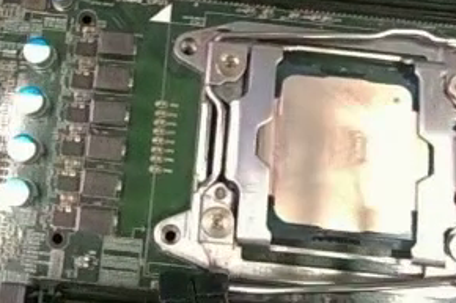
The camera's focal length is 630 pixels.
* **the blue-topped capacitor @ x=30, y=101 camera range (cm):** 17.9
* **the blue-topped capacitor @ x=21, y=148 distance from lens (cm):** 17.6
